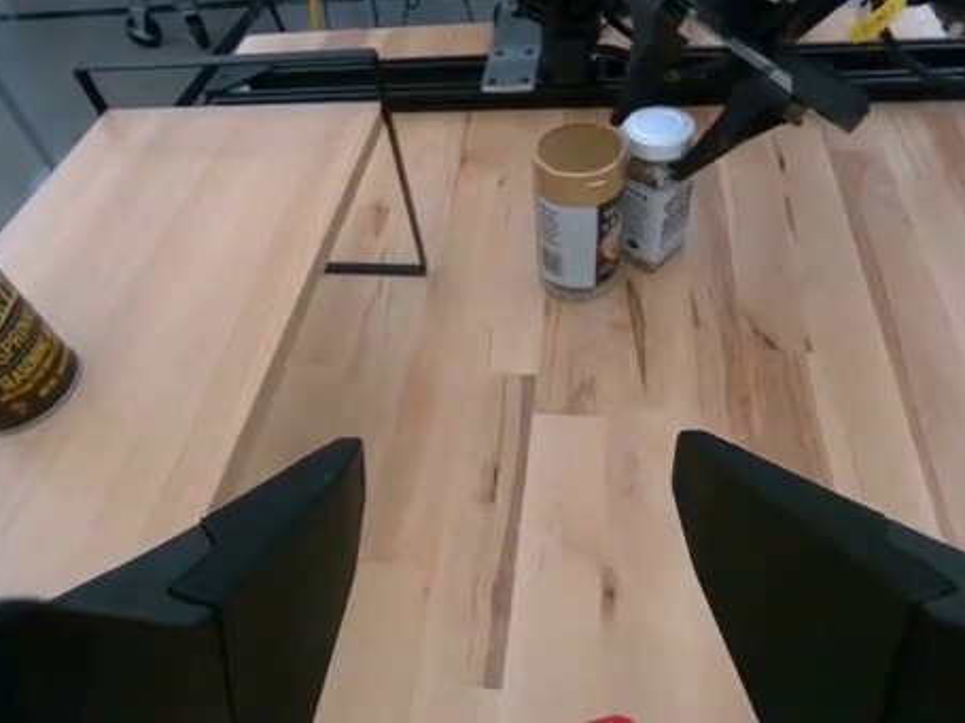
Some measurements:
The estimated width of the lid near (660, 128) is 42 millimeters.
